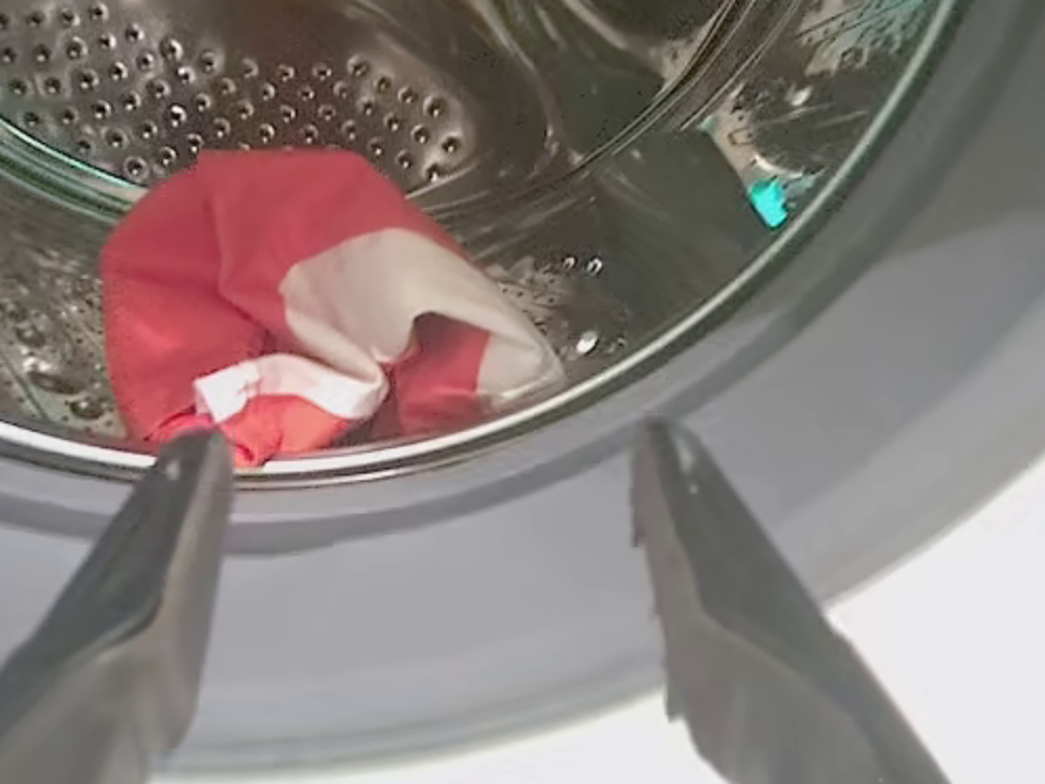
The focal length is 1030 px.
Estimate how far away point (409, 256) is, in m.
0.285
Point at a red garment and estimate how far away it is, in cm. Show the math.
Pixel: (304, 313)
Edges: (105, 331), (472, 264)
Apparent size = sqrt((472 - 105)^2 + (331 - 264)^2) = 373 px
True size: about 11.4 cm
Depth = focal length * true size / apparent size = 1030 * 11.4 / 373 = 31.5 cm
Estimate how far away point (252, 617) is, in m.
0.227
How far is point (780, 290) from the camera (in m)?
0.229
